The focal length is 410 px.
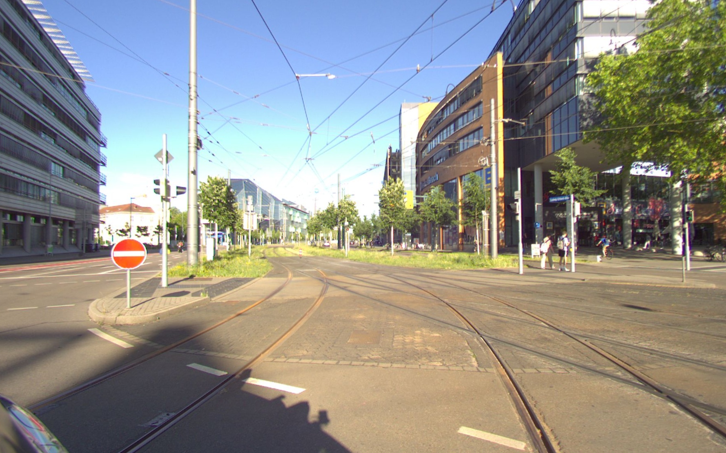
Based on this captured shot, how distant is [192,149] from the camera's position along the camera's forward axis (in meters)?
19.5

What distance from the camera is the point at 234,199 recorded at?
29992 millimetres

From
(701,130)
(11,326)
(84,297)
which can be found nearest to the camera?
(11,326)

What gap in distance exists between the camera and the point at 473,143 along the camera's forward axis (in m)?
53.4

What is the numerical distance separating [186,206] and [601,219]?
46.4m

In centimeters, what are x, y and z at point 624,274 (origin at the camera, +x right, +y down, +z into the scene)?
(889, 159, 1404)

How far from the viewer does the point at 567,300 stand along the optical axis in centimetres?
893

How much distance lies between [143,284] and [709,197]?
7275 cm

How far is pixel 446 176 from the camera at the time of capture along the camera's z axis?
6203cm

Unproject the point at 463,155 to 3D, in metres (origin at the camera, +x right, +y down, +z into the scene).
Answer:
(13.72, -9.42, 56.02)

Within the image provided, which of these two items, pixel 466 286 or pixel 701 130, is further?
pixel 701 130

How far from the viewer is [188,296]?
10.4m

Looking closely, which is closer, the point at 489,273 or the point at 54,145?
the point at 489,273

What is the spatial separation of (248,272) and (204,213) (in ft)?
43.4

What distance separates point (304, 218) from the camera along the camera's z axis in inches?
3118

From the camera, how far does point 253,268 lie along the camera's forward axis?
69.2ft

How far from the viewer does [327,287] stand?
12.4m

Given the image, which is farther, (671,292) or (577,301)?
(671,292)

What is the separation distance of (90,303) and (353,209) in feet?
114

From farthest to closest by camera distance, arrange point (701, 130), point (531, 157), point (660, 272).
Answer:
point (531, 157), point (701, 130), point (660, 272)

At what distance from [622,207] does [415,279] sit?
41.9m

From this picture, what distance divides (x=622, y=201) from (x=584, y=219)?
4124 millimetres

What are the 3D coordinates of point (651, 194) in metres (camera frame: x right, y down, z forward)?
(40.49, -4.36, 58.04)
